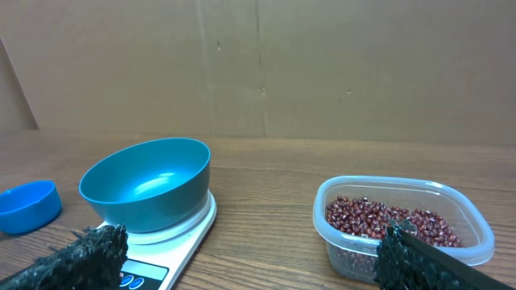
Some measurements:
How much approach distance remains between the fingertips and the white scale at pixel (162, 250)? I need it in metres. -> 0.161m more.
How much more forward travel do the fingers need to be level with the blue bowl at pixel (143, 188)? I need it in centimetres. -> The blue bowl at pixel (143, 188): 27.1cm.
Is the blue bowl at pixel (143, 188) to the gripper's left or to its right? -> Left, judging by the image.
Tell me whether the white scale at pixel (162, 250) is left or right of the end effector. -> Left.
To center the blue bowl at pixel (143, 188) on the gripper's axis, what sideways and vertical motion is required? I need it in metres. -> Go 0.177m to the left and 0.162m down.
